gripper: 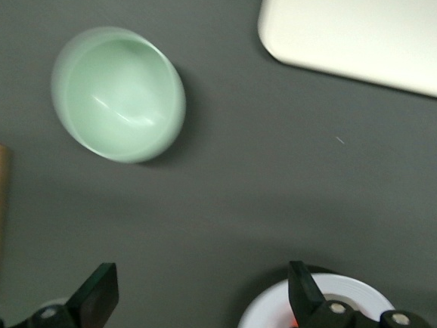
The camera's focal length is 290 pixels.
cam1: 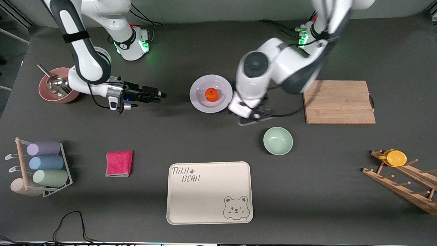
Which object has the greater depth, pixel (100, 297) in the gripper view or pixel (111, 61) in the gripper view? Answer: pixel (111, 61) in the gripper view
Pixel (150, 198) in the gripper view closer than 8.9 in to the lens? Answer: no
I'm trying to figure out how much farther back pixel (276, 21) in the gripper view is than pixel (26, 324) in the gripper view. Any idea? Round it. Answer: about 9 in
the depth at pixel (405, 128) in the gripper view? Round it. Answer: about 14 in
